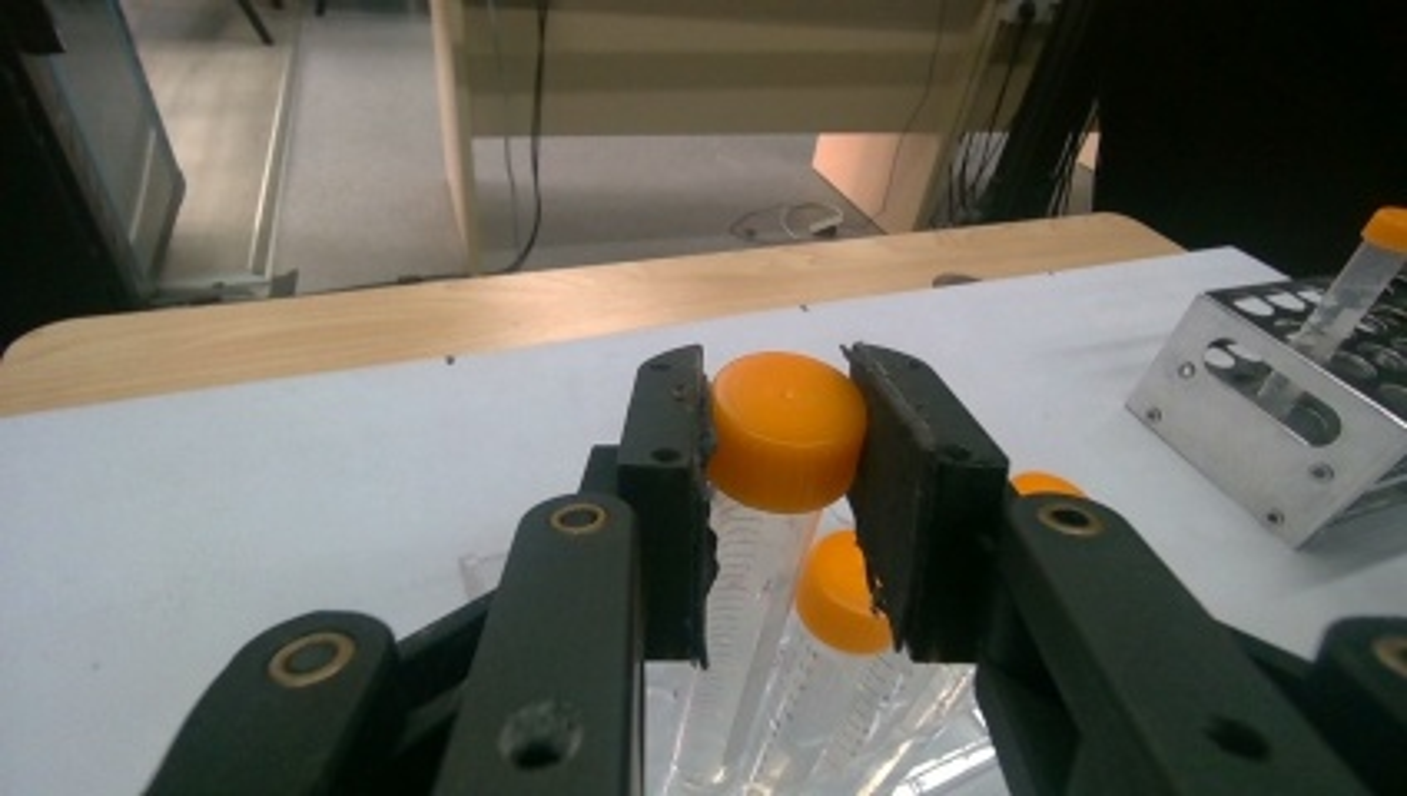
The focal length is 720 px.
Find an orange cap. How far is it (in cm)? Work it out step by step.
Pixel: (788, 406)
Opposite edges: (719, 430), (862, 436)
Size in pixels = sqrt((862 - 719)^2 + (436 - 430)^2) = 143 px
Real size: about 2.0 cm
Depth = focal length * real size / size in pixels = 720 * 2.0 / 143 = 10.1 cm
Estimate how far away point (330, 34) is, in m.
2.920
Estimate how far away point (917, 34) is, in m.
1.514
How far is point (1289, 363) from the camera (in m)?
0.312
